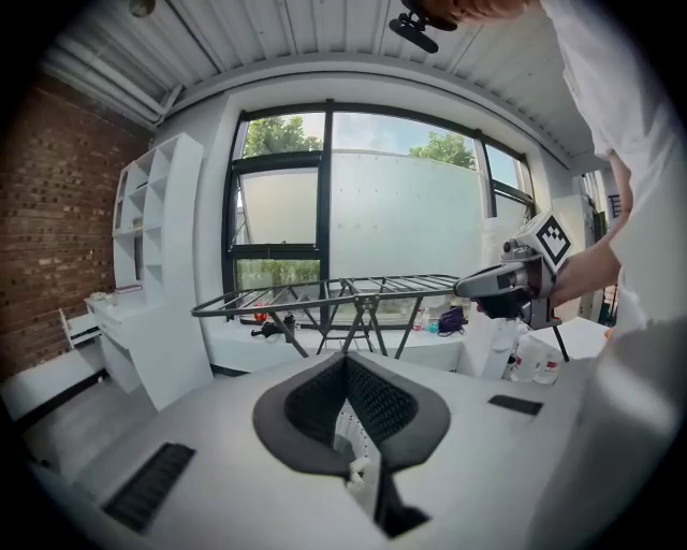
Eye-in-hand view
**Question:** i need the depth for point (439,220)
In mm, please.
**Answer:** about 1350 mm

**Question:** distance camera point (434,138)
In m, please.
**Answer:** about 1.248 m

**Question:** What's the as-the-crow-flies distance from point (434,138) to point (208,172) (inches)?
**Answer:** about 83.0 in

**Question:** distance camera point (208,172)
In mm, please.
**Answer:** about 931 mm

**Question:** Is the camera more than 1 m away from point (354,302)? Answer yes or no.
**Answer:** no

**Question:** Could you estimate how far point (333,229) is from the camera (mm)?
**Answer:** about 1355 mm

